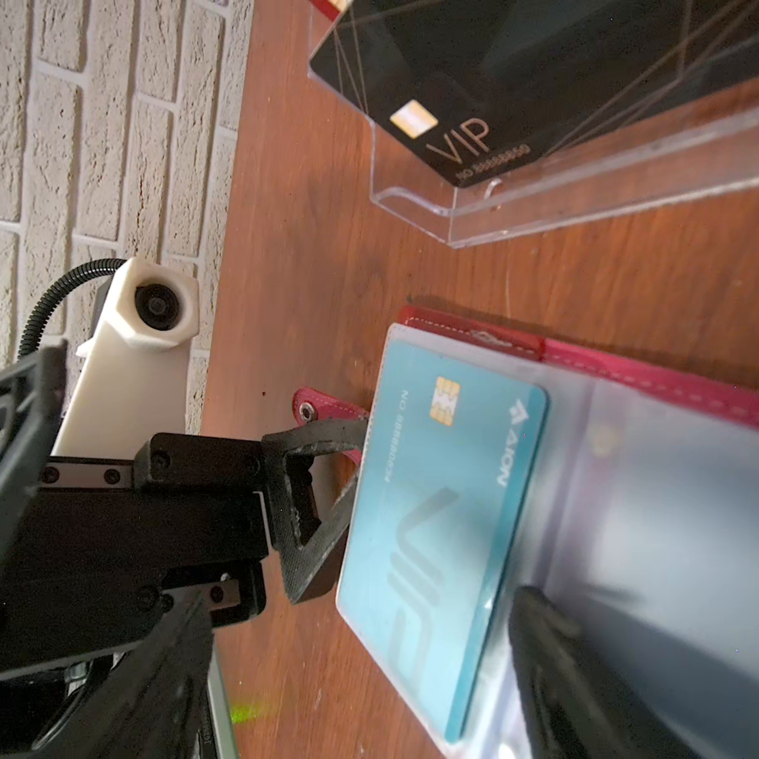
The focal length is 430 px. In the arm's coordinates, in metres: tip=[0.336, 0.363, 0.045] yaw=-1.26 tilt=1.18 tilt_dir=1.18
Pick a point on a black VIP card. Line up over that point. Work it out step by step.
Black VIP card: pixel (492, 83)
Spot straight below the gripper: (440, 596)
Offset right in the image ≈ 0.036 m
Offset up in the image ≈ 0.102 m
Image right, in the arm's axes = (cos(yaw), sin(yaw)) = (cos(-1.26), sin(-1.26)) = (0.306, -0.952)
Image up, in the arm's axes = (-sin(yaw), cos(yaw)) = (0.952, 0.306)
Move = offset right · image right + offset up · image up = 0.036 · (0.306, -0.952) + 0.102 · (0.952, 0.306) = (0.108, -0.003) m
Goal = tip + move = (0.336, 0.363) + (0.108, -0.003) = (0.444, 0.360) m
Distance to move = √(0.108² + (-0.003)²) = 0.108 m
Lined up already (within 0.02 m)? 0.108 ≥ 0.02, so no
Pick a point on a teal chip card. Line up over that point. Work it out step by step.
Teal chip card: pixel (458, 420)
Spot straight below the gripper: (440, 596)
Offset right in the image ≈ 0.009 m
Offset up in the image ≈ 0.040 m
Image right, in the arm's axes = (cos(yaw), sin(yaw)) = (cos(-1.26), sin(-1.26)) = (0.306, -0.952)
Image up, in the arm's axes = (-sin(yaw), cos(yaw)) = (0.952, 0.306)
Move = offset right · image right + offset up · image up = 0.009 · (0.306, -0.952) + 0.040 · (0.952, 0.306) = (0.041, 0.004) m
Goal = tip + move = (0.336, 0.363) + (0.041, 0.004) = (0.377, 0.367) m
Distance to move = √(0.041² + 0.004²) = 0.041 m
Lined up already (within 0.02 m)? 0.041 ≥ 0.02, so no
